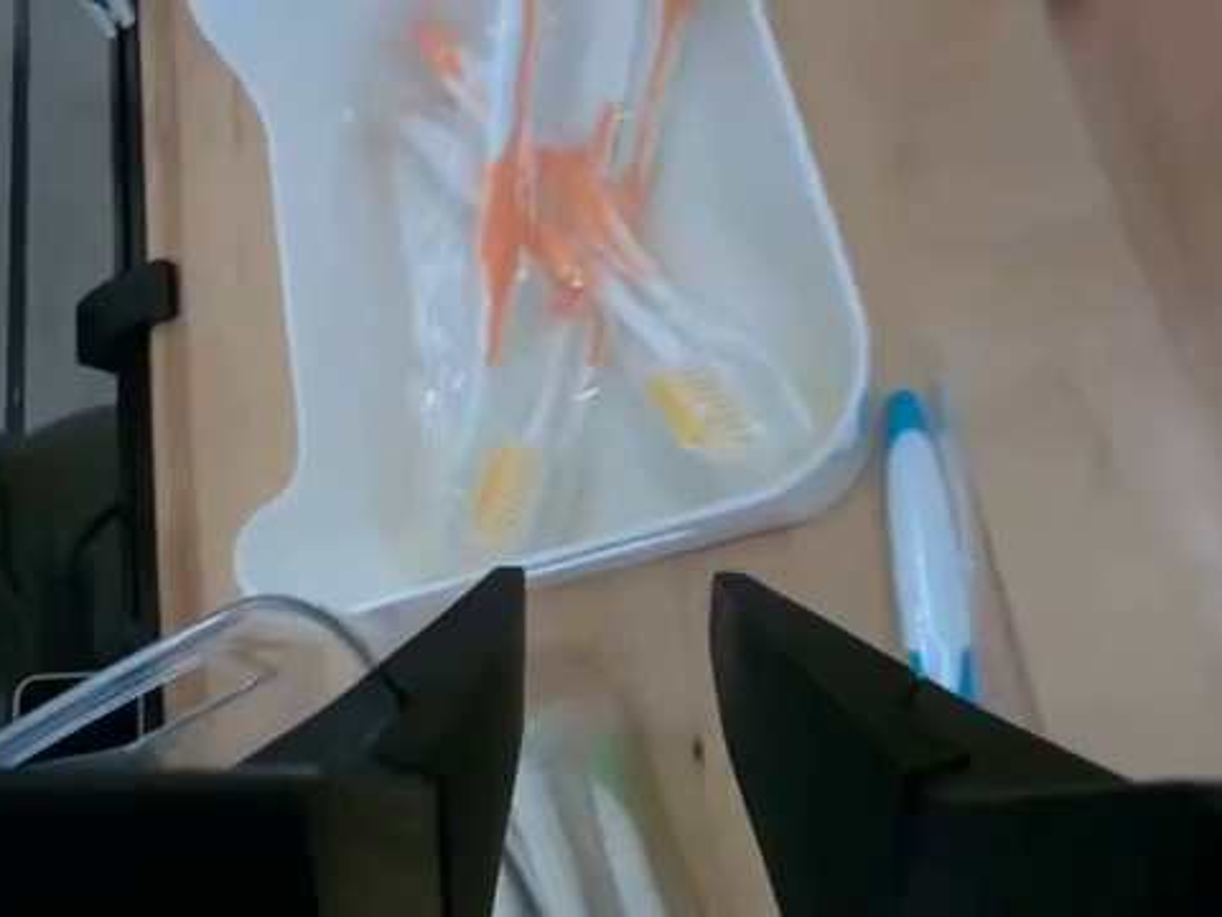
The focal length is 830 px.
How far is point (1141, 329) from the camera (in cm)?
17.6
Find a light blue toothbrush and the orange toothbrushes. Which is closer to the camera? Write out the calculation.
Light blue toothbrush: at (927, 551), depth ≈ 18.9 cm
Orange toothbrushes: at (556, 217), depth ≈ 25.3 cm
Compare the depths: 18.9 < 25.3
Closer: light blue toothbrush
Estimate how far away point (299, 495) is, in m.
0.282
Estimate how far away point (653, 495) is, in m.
0.222
